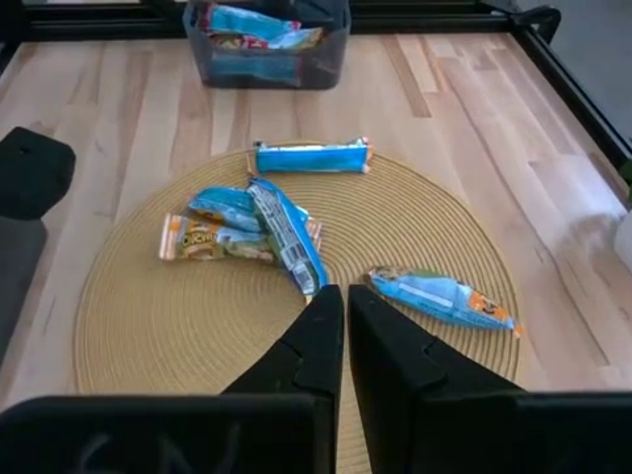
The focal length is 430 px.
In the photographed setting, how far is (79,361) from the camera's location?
318mm

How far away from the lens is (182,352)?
32.6 centimetres

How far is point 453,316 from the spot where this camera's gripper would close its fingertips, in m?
0.246

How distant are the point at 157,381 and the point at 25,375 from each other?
97 millimetres

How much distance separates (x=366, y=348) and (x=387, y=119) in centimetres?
46.4

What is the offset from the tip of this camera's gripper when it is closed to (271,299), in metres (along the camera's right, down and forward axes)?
(-0.046, 0.034, 0.245)

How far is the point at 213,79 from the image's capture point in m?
0.529

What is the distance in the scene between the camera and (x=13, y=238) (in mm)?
330

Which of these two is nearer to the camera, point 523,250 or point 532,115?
point 523,250

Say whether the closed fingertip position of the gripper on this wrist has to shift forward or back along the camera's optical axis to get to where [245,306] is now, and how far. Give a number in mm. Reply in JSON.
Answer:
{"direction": "forward", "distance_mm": 242}

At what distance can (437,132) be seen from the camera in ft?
1.646

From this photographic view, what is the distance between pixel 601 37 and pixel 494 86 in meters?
2.498

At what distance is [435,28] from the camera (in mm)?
644

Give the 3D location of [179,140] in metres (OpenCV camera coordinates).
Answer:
(-0.152, -0.108, 0.475)

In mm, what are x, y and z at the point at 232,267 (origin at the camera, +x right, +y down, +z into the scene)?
(-72, 27, 370)

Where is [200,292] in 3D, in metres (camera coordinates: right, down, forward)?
(-0.096, 0.046, 0.357)

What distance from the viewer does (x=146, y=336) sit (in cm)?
33.2

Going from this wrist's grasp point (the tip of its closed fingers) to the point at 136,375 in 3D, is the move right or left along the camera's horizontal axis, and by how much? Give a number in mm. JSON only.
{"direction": "left", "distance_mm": 142}

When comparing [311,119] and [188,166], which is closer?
[188,166]

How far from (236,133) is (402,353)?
45.1 centimetres

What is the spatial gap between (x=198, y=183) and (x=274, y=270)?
0.134 m

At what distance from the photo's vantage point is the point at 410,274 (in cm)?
34.7

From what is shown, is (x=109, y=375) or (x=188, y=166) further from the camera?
(x=188, y=166)

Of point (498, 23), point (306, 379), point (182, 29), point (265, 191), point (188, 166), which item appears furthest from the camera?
point (498, 23)

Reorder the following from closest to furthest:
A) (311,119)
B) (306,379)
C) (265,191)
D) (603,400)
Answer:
(603,400)
(306,379)
(265,191)
(311,119)

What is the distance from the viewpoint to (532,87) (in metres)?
0.568

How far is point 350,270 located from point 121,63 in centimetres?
43.2
